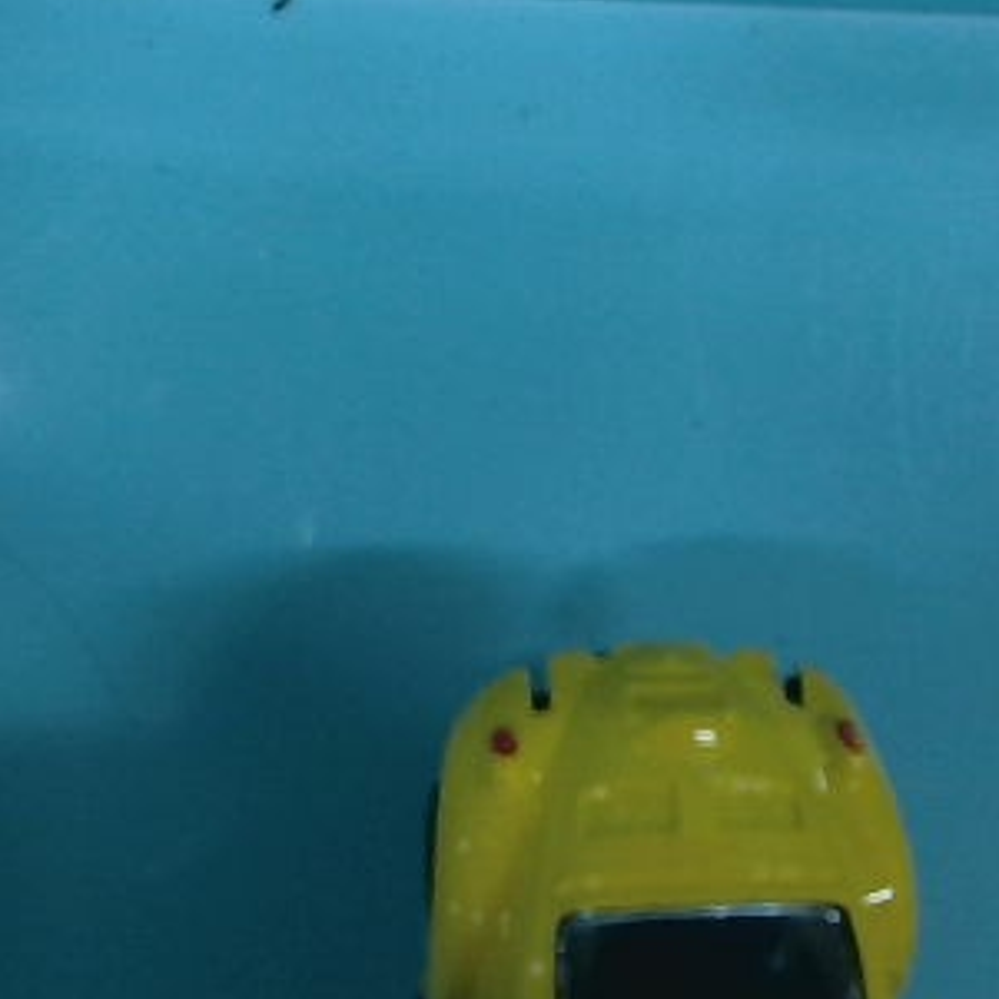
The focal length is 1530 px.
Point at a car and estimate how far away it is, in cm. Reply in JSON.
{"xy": [675, 894], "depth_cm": 12.5}
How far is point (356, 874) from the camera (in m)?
0.184
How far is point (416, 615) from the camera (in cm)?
18.3
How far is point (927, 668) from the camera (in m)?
0.189
